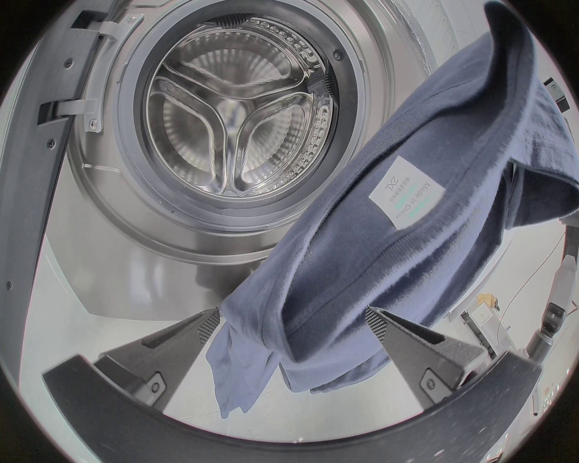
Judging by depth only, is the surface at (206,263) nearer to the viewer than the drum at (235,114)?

Yes

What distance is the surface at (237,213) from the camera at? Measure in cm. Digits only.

24.8

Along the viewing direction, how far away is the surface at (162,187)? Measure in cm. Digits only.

15.4

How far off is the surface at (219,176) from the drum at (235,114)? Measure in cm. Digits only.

18.9

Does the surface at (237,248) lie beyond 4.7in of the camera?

Yes

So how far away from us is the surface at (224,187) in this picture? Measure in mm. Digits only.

478

